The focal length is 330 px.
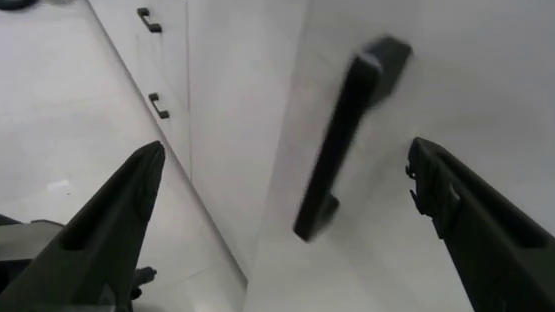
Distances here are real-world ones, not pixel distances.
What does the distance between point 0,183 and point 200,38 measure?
0.741 m

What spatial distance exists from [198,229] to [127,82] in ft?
2.136

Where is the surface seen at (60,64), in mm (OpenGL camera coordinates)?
(-808, 340, -1181)

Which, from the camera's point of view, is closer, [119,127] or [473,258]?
[473,258]

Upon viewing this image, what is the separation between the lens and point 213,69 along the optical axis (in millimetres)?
498

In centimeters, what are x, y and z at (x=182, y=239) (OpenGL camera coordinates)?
(-22.5, -19.7, -75.7)

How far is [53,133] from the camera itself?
3.139 ft

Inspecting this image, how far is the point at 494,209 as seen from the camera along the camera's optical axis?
0.088 meters

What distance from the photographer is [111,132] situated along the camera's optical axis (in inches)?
38.10

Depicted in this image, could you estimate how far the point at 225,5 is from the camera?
0.410 meters

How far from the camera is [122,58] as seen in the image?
1.112 m

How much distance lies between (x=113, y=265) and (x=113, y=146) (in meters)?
0.960

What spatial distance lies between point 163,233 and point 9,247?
0.337m

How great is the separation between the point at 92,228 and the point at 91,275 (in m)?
0.014

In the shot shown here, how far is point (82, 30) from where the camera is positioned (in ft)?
4.402

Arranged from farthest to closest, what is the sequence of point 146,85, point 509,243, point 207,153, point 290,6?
point 146,85 > point 207,153 > point 290,6 > point 509,243

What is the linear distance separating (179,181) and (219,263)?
0.268 meters

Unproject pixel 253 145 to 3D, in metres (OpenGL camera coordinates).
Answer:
(-0.036, 0.015, -0.471)

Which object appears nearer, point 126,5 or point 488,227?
point 488,227

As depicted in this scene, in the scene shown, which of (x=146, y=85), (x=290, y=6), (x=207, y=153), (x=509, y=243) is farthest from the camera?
(x=146, y=85)

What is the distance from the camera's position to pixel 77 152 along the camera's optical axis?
2.992ft

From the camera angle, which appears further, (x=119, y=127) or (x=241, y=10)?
(x=119, y=127)

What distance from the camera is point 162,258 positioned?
0.726 m
